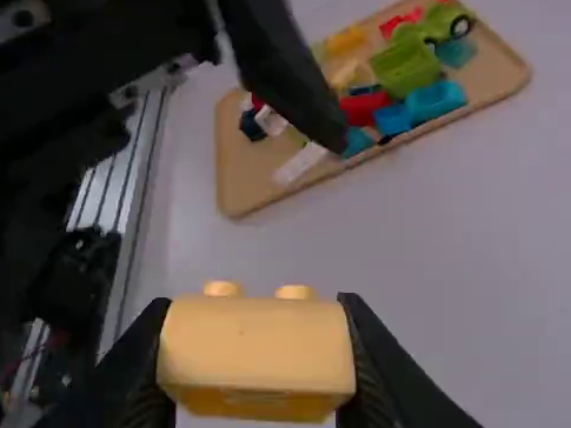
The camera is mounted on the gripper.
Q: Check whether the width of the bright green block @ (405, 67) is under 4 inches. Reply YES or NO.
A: YES
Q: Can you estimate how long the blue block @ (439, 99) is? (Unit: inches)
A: approx. 2.3 inches
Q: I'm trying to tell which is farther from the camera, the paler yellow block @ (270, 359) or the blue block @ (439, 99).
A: the blue block
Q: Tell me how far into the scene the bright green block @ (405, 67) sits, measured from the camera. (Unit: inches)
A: approx. 21.2 inches
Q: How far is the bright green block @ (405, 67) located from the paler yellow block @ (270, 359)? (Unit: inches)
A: approx. 20.2 inches
